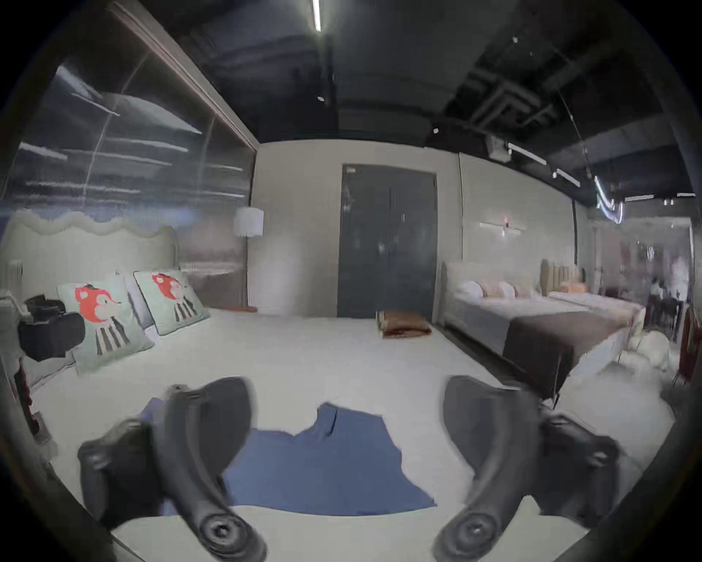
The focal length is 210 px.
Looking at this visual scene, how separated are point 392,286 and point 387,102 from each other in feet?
8.035

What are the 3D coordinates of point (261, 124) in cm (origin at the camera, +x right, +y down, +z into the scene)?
(-150.0, -265.1, 263.9)

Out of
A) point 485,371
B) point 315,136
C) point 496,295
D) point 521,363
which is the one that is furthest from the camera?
point 315,136

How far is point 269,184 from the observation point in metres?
2.744

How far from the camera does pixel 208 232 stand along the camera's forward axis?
1862 millimetres

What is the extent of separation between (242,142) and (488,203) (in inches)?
153.47

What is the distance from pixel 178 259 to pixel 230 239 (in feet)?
3.447

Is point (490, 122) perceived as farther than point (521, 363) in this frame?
Yes

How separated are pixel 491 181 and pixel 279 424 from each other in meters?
4.079

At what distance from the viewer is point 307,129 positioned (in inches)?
104.23

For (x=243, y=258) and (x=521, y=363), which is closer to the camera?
(x=521, y=363)

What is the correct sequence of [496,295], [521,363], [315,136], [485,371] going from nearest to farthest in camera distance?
[485,371], [521,363], [496,295], [315,136]

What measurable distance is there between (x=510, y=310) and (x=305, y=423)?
6.645 feet

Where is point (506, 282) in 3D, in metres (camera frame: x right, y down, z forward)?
(2.376, 0.008, 2.611)

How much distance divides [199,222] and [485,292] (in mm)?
3446

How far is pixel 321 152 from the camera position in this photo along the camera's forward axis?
2713 mm

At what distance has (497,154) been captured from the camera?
2628mm

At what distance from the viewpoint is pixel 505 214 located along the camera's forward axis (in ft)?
9.285

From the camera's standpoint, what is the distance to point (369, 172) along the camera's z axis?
9.083 feet

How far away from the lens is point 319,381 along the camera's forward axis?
60.9 cm

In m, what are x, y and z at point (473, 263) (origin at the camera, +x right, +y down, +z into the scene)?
(1.844, -0.274, 2.791)

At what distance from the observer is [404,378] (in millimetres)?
640

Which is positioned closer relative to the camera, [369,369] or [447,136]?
[369,369]
